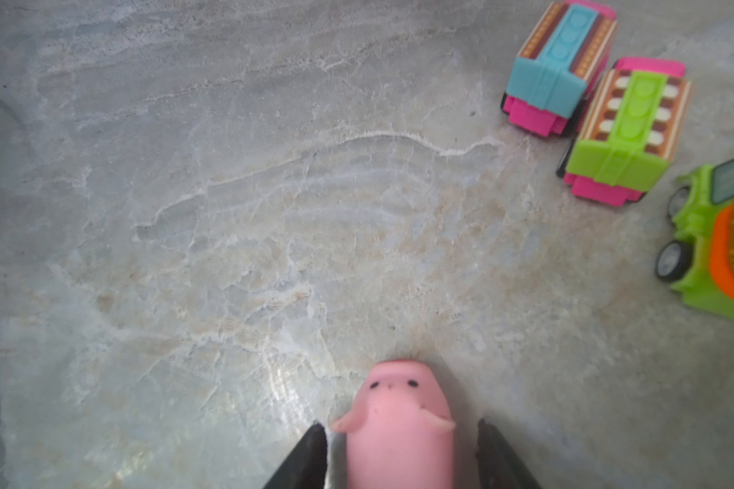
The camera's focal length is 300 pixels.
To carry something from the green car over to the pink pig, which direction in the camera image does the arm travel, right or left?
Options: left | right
left
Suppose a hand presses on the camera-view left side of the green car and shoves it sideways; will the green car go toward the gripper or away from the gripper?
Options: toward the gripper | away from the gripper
away from the gripper
